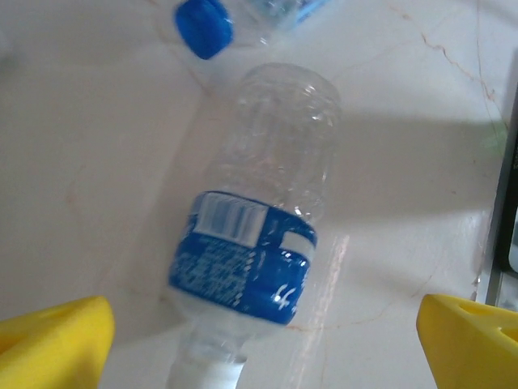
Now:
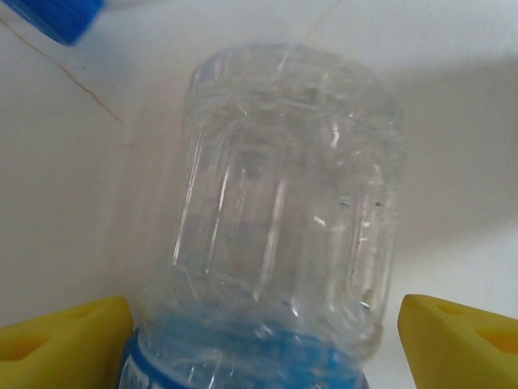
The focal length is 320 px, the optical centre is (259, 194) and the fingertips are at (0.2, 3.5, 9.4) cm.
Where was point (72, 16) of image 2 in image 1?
[208, 44]
